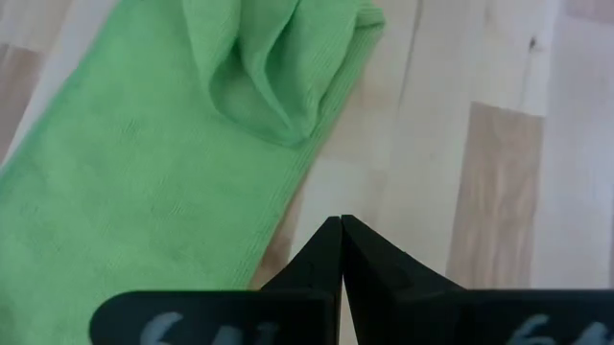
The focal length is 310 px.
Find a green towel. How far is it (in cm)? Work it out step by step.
Pixel: (156, 168)
Edge pixels: (53, 102), (278, 223)
Apparent size = √((278 − 53)² + (223 − 102)²) = 255 px
True size ≈ 15.5 cm
Distance from the camera = focal length × true size / apparent size = 310 × 15.5 / 255 = 18.8 cm
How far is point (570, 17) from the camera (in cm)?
20.2
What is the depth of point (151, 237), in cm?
17.2
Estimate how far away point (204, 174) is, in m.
0.179
